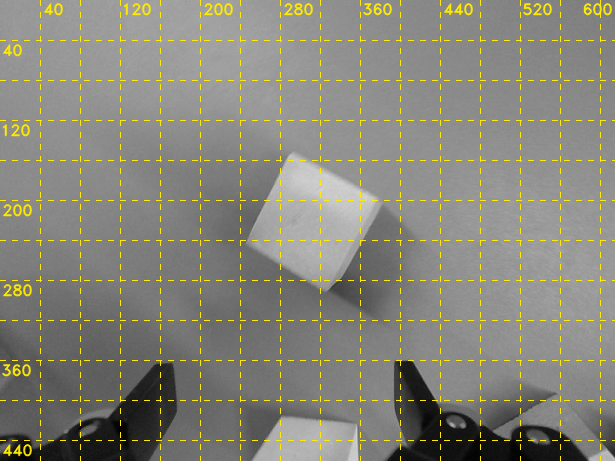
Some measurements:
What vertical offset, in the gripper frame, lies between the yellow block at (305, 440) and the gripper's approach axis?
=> 3.6 inches down.
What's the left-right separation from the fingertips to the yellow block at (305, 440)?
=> 0.3 inches to the right.
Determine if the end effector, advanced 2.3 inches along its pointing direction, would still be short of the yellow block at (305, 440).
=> Yes.
